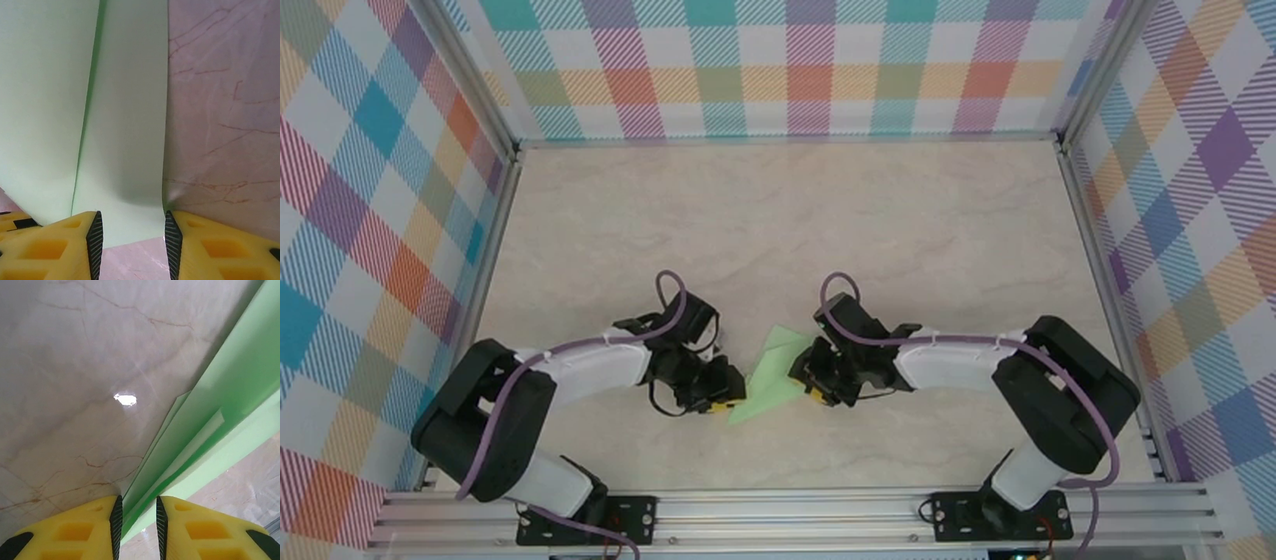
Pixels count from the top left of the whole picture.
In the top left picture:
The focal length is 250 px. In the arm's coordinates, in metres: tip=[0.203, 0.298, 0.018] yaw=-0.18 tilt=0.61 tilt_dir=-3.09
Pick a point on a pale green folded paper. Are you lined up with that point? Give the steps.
Pale green folded paper: pixel (120, 104)
Spot straight below the gripper: (147, 205)
Gap right in the image ≈ -0.011 m
Gap up in the image ≈ 0.043 m
Image right, in the arm's axes = (cos(yaw), sin(yaw)) = (cos(-0.18), sin(-0.18)) = (0.984, -0.179)
Image up, in the arm's axes = (-sin(yaw), cos(yaw)) = (0.179, 0.984)
Move = gap right × image right + gap up × image up = -0.011 × (0.984, -0.179) + 0.043 × (0.179, 0.984) = (-0.003, 0.044) m
Target = tip + move = (0.203, 0.298) + (-0.003, 0.044) = (0.200, 0.342) m
Length of the move = √((-0.003)² + 0.044²) = 0.044 m
Lined up (within 0.02 m)? 0.044 ≥ 0.02, so no
